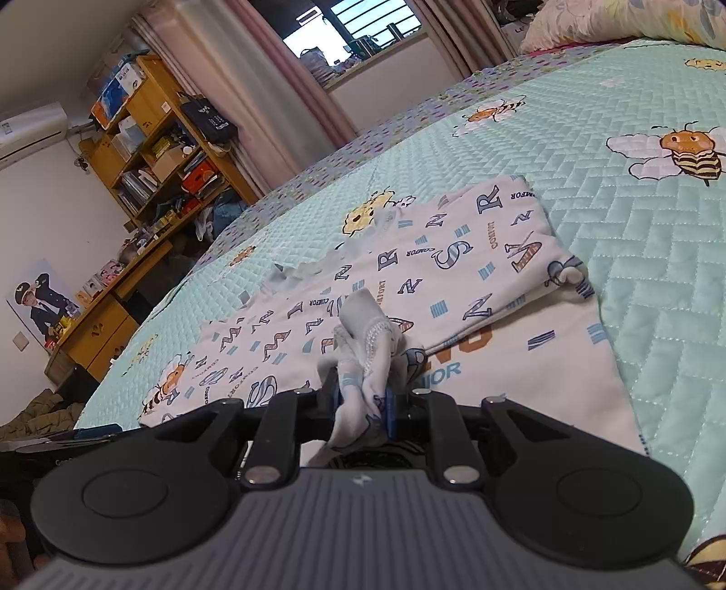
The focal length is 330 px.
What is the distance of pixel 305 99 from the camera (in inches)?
79.07

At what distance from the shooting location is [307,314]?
27.4 centimetres

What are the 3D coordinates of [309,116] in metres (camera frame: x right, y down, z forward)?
(-0.364, -1.207, 2.055)

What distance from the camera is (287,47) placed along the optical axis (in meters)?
1.798

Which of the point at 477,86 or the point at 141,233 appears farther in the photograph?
the point at 141,233

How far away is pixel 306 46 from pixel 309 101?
0.930 m

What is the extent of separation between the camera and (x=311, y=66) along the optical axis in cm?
204.1

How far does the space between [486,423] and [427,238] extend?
19.3cm

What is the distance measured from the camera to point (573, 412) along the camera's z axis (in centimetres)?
9.4

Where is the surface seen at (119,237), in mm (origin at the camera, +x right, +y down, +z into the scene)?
(-1866, -435, 2077)

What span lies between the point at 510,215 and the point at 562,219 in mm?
35

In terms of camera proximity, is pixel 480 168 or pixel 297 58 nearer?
pixel 480 168

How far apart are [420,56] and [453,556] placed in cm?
248.4

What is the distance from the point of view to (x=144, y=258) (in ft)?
5.564

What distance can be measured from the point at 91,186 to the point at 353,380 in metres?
2.939

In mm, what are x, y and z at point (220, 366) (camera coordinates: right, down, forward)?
(-135, 68, 295)

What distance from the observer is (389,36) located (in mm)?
2049

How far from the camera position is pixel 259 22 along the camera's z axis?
1.668m

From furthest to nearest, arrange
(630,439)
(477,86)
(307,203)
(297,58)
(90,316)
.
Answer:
1. (297,58)
2. (90,316)
3. (477,86)
4. (307,203)
5. (630,439)

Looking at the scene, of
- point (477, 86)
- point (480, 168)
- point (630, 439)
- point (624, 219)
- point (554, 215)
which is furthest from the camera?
point (477, 86)

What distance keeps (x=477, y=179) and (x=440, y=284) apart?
0.160 m

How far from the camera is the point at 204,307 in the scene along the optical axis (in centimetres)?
54.9

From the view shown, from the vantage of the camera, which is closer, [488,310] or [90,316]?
[488,310]
